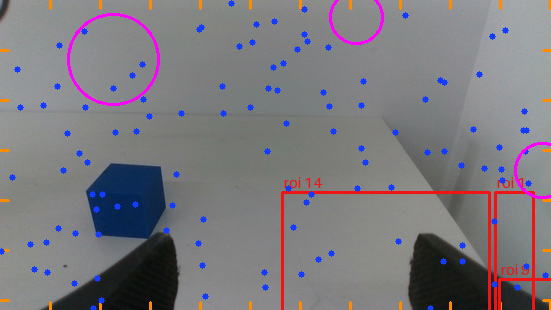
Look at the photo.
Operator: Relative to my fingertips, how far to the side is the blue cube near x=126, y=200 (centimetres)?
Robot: 13.9 cm left
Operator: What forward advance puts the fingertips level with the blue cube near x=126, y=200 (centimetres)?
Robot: 21.4 cm
